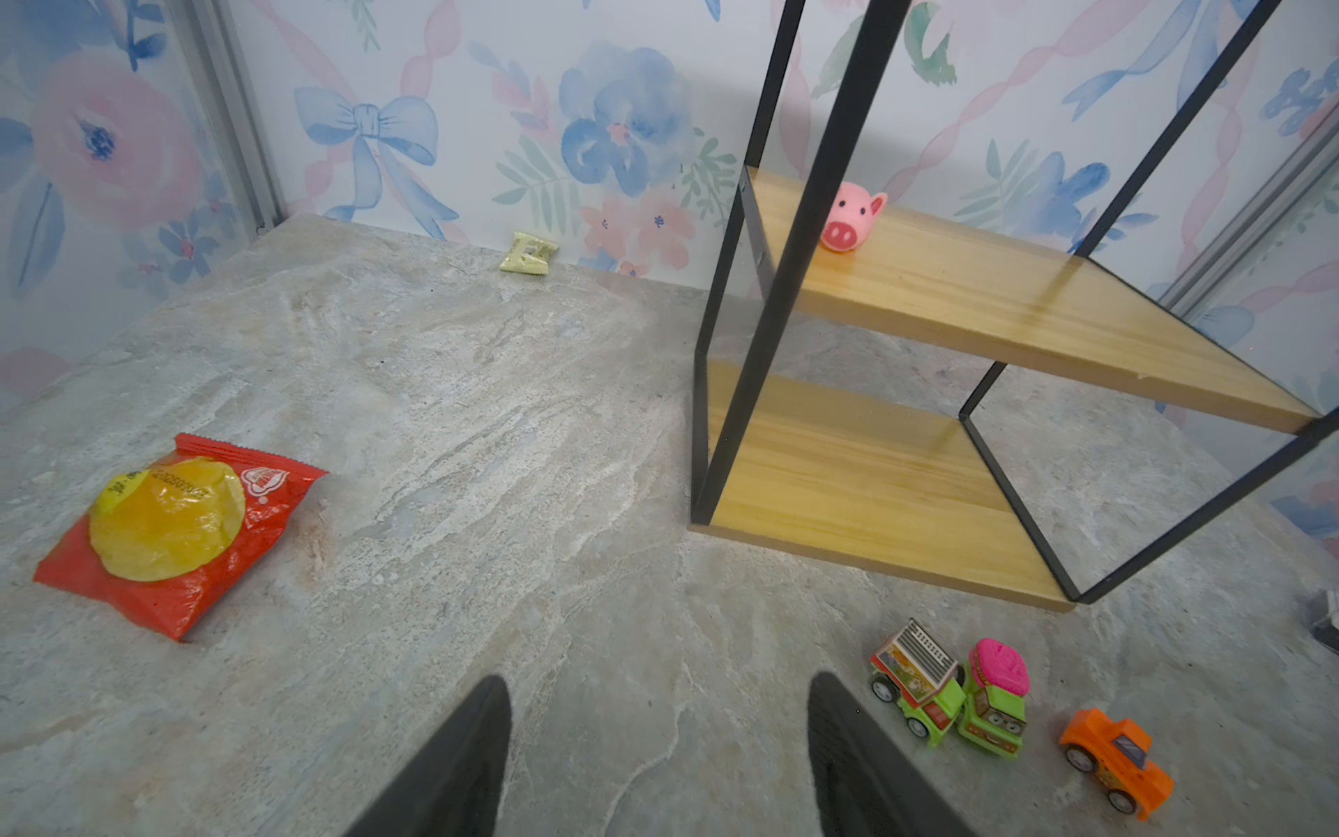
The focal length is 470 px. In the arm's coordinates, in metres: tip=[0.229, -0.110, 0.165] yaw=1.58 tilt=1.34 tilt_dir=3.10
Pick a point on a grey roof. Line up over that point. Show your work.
Grey roof: at (923, 649)
Where the gripper would land: below the picture
Gap right in the picture ≈ 0.176 m
Gap up in the picture ≈ 0.082 m
Picture right, in the arm's axes = (cos(yaw), sin(yaw)) = (cos(1.58), sin(1.58)) = (-0.009, 1.000)
Picture up, in the arm's axes = (-sin(yaw), cos(yaw)) = (-1.000, -0.009)
Move = gap right · picture right + gap up · picture up = 0.176 · (-0.009, 1.000) + 0.082 · (-1.000, -0.009) = (-0.084, 0.175) m
Goal = tip + move = (0.229, -0.110) + (-0.084, 0.175) = (0.145, 0.065) m
Length of the move = √((-0.084)² + 0.175²) = 0.194 m
Lined up before the move (within 0.02 m)? 0.194 ≥ 0.02, so no
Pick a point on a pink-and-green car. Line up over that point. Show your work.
Pink-and-green car: at (996, 696)
Where the gripper would land: below the picture
Gap right in the picture ≈ 0.217 m
Gap up in the picture ≈ 0.065 m
Picture right, in the arm's axes = (cos(yaw), sin(yaw)) = (cos(1.58), sin(1.58)) = (-0.009, 1.000)
Picture up, in the arm's axes = (-sin(yaw), cos(yaw)) = (-1.000, -0.009)
Move = gap right · picture right + gap up · picture up = 0.217 · (-0.009, 1.000) + 0.065 · (-1.000, -0.009) = (-0.067, 0.216) m
Goal = tip + move = (0.229, -0.110) + (-0.067, 0.216) = (0.162, 0.106) m
Length of the move = √((-0.067)² + 0.216²) = 0.226 m
Lined up before the move (within 0.02 m)? 0.226 ≥ 0.02, so no
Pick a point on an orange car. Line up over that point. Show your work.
Orange car: at (1116, 761)
Where the gripper would land: below the picture
Gap right in the picture ≈ 0.283 m
Gap up in the picture ≈ 0.043 m
Picture right, in the arm's axes = (cos(yaw), sin(yaw)) = (cos(1.58), sin(1.58)) = (-0.009, 1.000)
Picture up, in the arm's axes = (-sin(yaw), cos(yaw)) = (-1.000, -0.009)
Move = gap right · picture right + gap up · picture up = 0.283 · (-0.009, 1.000) + 0.043 · (-1.000, -0.009) = (-0.046, 0.283) m
Goal = tip + move = (0.229, -0.110) + (-0.046, 0.283) = (0.183, 0.173) m
Length of the move = √((-0.046)² + 0.283²) = 0.287 m
Lined up before the move (within 0.02 m)? 0.287 ≥ 0.02, so no
